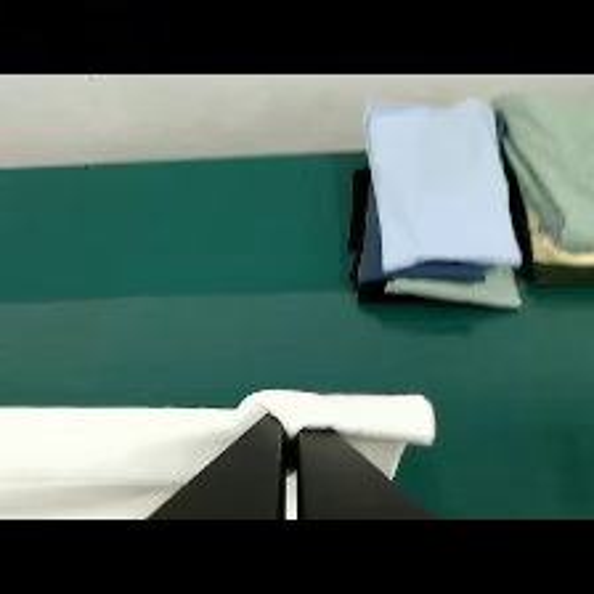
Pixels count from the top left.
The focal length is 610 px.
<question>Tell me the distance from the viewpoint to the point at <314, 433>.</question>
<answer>Around 14.3 cm.</answer>
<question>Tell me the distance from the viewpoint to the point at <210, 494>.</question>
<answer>Around 11.2 cm.</answer>
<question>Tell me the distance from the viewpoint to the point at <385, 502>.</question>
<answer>Around 10.7 cm.</answer>
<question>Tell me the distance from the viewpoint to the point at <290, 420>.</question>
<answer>Around 15.1 cm.</answer>
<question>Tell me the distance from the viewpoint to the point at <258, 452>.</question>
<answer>Around 13.2 cm.</answer>
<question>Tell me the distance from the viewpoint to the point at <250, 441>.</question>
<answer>Around 13.9 cm.</answer>
